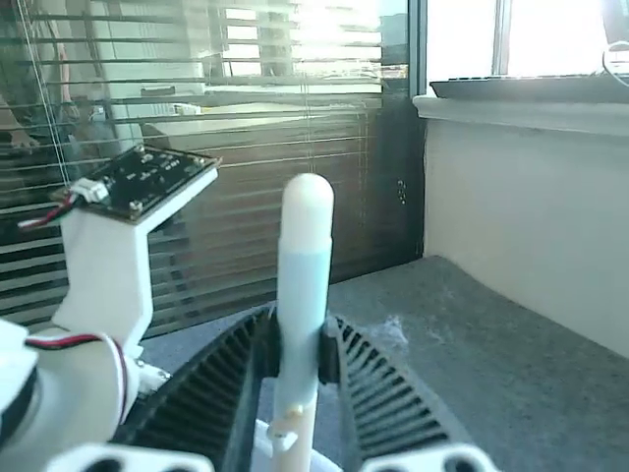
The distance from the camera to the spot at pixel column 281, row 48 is 61 cm.
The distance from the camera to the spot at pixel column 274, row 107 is 63 cm.
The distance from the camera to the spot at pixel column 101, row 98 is 54 cm.
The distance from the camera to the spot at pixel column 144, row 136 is 58 cm.
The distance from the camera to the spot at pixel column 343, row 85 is 66 cm.
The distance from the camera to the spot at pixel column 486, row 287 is 64 cm.
